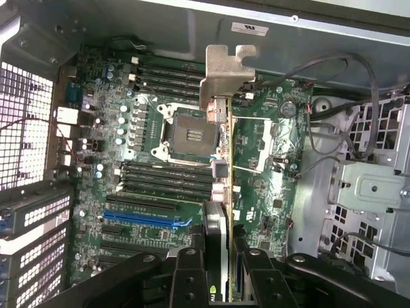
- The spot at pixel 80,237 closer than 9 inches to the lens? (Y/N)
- N
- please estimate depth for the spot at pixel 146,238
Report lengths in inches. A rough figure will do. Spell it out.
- thirteen inches
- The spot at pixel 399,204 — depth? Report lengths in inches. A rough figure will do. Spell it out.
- ten inches
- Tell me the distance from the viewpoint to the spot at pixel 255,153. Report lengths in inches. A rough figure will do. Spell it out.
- thirteen inches
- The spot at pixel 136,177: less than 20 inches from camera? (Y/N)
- Y
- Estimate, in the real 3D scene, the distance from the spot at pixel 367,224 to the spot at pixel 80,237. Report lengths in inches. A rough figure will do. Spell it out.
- fourteen inches
